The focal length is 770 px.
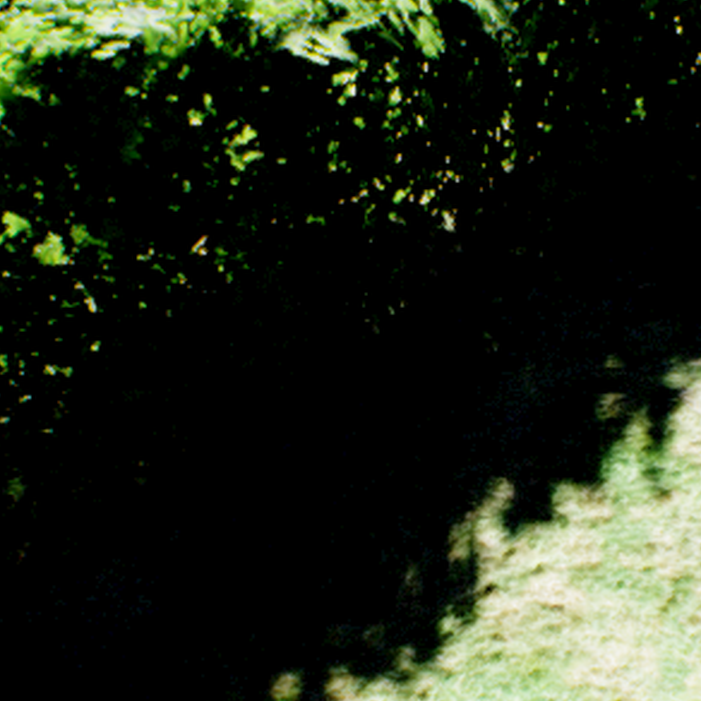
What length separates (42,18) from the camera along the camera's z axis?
3975 millimetres

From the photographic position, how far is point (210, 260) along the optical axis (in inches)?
186

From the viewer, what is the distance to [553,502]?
4.08m

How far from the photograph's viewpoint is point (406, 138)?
16.8ft

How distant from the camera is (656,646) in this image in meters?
3.27

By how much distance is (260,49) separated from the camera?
4.51 metres

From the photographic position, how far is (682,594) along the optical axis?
11.4 feet

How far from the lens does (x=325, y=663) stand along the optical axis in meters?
3.57

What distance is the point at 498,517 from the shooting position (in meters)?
4.07
